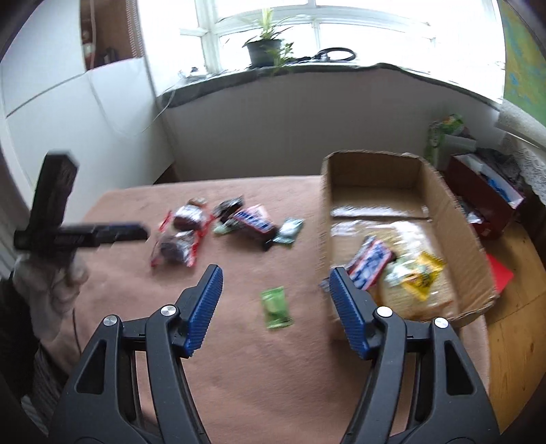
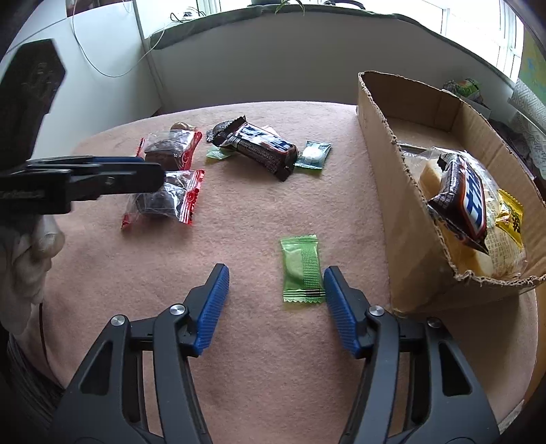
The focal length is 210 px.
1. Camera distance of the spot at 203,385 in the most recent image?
8.6 centimetres
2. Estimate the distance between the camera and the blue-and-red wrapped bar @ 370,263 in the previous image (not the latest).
15.0 centimetres
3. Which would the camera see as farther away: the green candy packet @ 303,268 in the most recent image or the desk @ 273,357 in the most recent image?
the green candy packet
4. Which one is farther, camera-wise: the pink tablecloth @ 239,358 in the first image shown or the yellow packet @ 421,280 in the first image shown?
the pink tablecloth
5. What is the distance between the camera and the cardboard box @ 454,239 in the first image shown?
18.4 centimetres
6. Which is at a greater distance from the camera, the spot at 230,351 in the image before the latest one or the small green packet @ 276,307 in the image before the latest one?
the small green packet @ 276,307 in the image before the latest one
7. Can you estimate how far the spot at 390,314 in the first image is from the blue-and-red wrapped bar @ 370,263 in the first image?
8.6 centimetres
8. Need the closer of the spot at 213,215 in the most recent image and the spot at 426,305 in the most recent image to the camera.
the spot at 426,305 in the most recent image
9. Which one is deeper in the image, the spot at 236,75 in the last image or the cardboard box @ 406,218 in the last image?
the spot at 236,75 in the last image
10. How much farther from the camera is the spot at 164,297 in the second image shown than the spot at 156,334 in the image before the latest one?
6.3 centimetres
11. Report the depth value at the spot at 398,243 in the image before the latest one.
19.0 centimetres
